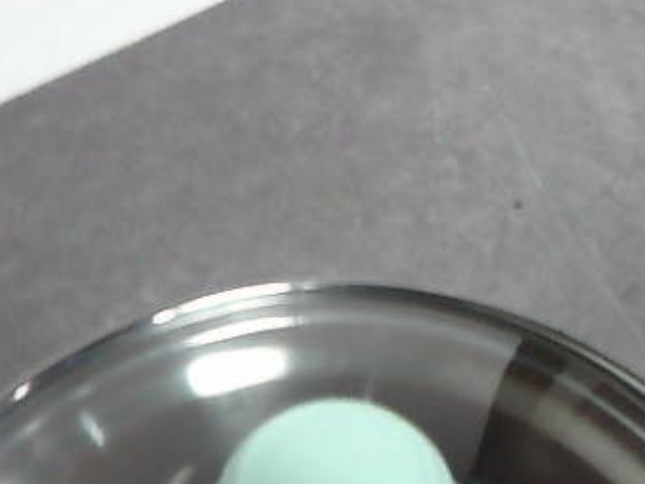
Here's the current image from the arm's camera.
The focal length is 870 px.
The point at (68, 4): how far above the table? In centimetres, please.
3.9 centimeters
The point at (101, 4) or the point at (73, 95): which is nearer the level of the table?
the point at (73, 95)
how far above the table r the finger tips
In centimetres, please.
16.7 centimeters
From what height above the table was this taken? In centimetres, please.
27.8 centimeters
